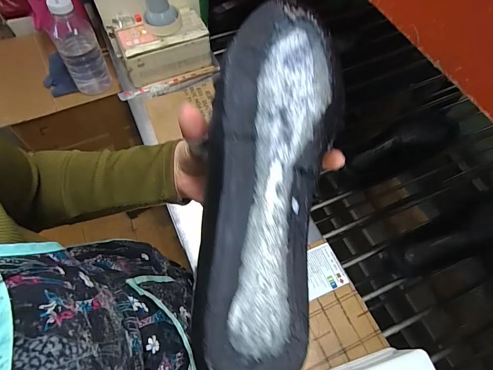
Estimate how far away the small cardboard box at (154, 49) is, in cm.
74.4
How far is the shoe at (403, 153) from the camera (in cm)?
68.9
